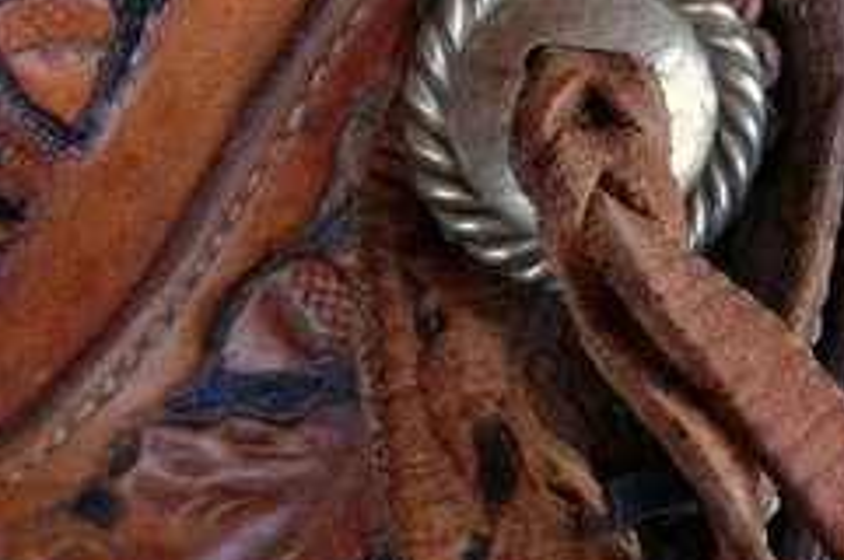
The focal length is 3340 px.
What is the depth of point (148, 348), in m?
0.40
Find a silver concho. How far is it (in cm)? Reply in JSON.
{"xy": [593, 19], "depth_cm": 38.5}
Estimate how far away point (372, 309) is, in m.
0.40
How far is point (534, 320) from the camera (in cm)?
39.7
